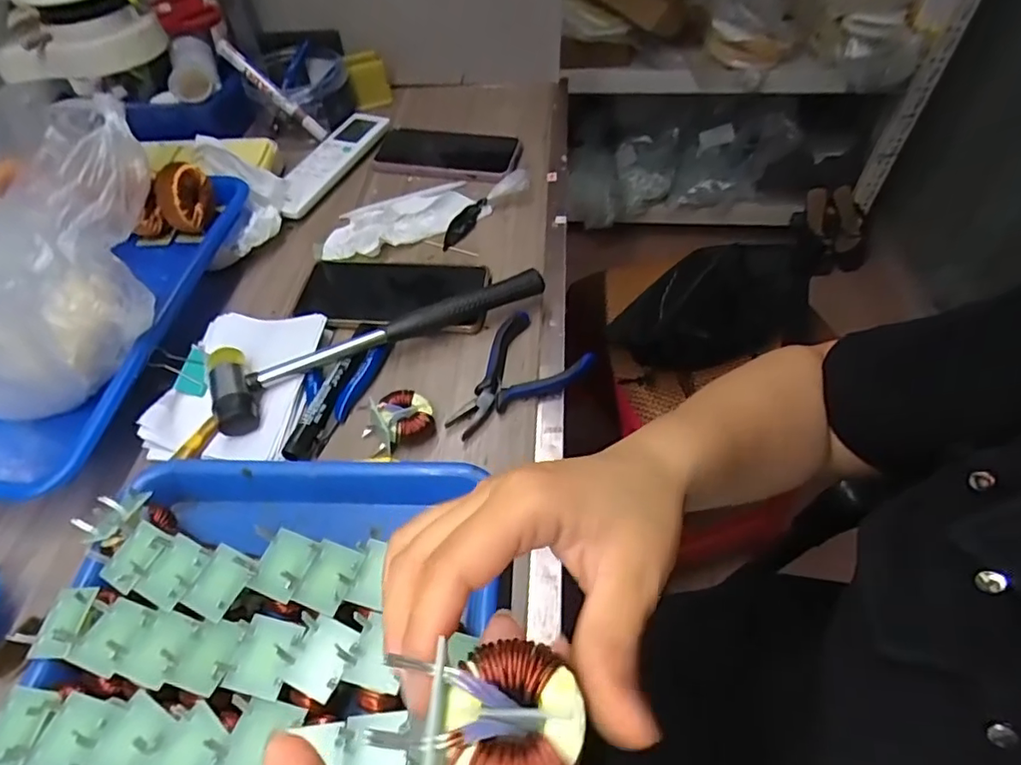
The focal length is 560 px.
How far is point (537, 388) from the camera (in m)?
0.417
